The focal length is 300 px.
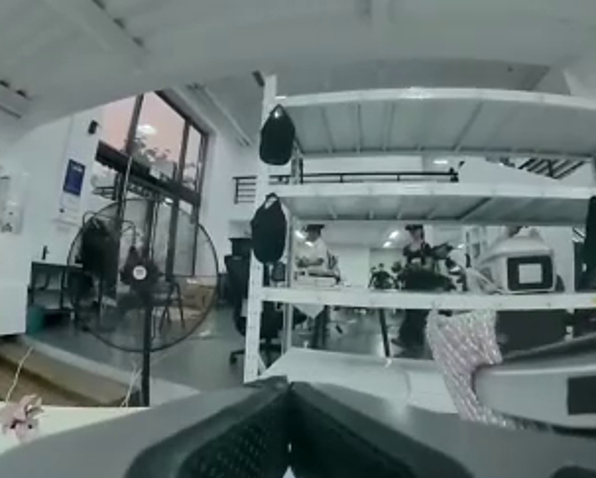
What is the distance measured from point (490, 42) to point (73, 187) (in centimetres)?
463.4

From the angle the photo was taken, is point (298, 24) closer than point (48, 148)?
Yes

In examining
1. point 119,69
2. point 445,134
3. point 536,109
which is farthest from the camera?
point 119,69

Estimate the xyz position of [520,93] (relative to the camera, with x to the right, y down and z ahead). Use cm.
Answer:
(94.7, -61.6, 102.7)

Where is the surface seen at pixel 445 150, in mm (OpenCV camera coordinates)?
(888, -531, 1652)

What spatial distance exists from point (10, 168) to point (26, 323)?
1654 mm

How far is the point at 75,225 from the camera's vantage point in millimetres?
3315

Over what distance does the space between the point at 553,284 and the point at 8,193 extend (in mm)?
4219

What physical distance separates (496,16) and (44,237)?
470.8 centimetres

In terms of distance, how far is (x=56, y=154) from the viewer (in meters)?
2.945

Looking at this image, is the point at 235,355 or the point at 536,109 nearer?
the point at 536,109

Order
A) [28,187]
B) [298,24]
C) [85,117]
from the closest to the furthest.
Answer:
[298,24]
[28,187]
[85,117]

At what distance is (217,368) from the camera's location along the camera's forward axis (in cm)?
229.6

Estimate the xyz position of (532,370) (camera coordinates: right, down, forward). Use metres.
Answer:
(0.123, 0.068, 0.125)

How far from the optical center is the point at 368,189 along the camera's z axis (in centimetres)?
111.8

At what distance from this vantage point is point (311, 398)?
0.315 feet

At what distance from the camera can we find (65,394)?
158.0cm

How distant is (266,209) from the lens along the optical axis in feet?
3.737

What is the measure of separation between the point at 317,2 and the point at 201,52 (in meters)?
0.964

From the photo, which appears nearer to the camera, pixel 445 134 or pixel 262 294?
pixel 262 294

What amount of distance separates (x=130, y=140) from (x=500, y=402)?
5.328 meters

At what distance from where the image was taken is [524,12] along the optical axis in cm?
139.4

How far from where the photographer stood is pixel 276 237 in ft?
3.686
